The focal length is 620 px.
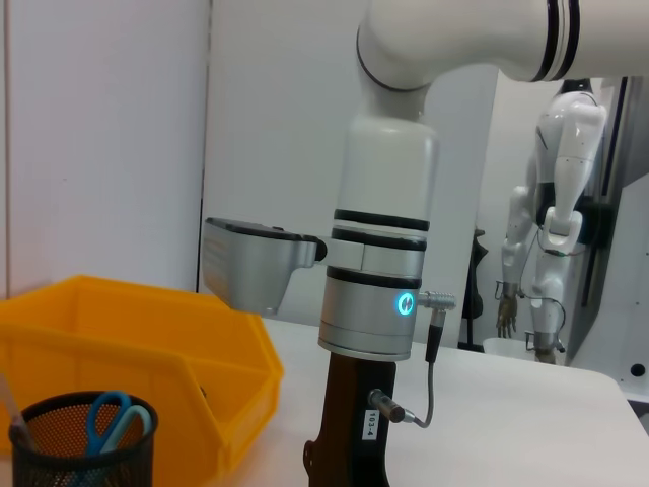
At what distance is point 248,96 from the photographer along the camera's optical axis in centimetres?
86.8

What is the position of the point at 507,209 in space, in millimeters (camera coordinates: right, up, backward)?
(794, 151, -2592)

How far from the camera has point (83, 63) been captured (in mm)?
603

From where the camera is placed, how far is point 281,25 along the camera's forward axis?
83.3 centimetres

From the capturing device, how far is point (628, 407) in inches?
27.33

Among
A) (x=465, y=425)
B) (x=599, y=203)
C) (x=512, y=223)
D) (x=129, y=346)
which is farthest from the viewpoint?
(x=512, y=223)

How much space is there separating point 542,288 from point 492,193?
31.59 inches

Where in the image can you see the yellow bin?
(153,346)

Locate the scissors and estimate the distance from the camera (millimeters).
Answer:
[106, 416], 402 millimeters

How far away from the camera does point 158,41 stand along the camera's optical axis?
2.400 ft

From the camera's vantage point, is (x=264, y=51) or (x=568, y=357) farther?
(x=568, y=357)

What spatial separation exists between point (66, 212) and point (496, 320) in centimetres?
227.7

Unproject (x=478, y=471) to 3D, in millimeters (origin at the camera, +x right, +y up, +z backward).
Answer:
(139, -196, -540)

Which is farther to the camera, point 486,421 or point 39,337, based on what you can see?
point 486,421

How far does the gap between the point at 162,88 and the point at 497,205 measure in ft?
6.80

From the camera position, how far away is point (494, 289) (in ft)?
8.72

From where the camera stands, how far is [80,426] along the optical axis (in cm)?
40.0

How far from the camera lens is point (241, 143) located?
886 mm

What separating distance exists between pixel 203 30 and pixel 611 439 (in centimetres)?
69.4
